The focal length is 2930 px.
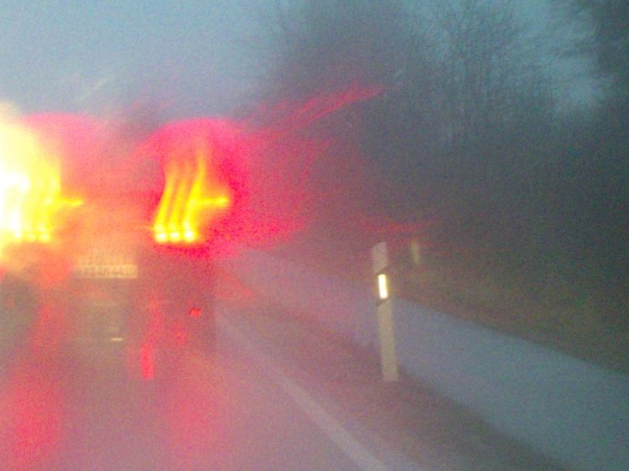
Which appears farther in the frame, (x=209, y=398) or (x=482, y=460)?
(x=209, y=398)

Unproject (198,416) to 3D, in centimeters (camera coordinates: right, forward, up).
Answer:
(-86, 2171, -133)

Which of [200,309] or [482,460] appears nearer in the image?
[482,460]

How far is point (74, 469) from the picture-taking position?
21.6 meters

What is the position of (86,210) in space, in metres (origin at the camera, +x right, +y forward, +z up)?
(-1.69, 21.70, 0.18)

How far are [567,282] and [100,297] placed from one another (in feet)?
83.0

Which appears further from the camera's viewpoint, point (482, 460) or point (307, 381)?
point (307, 381)

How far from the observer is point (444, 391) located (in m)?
22.7

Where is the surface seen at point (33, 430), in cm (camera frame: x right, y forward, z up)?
(-208, 2168, -144)

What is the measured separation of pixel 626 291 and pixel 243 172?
2167 centimetres

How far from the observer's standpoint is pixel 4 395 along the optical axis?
70.4 ft

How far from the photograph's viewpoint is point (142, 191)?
2167cm

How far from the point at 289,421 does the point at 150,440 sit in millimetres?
1054

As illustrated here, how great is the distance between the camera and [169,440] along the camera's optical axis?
21.7m

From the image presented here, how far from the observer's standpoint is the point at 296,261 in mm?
21700

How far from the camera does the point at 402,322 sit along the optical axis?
897 inches

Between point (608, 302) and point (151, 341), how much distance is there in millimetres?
21434

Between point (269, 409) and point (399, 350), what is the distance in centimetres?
153

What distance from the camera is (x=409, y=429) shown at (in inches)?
753

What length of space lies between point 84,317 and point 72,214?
2.49 ft

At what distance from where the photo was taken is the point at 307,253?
21.7 metres
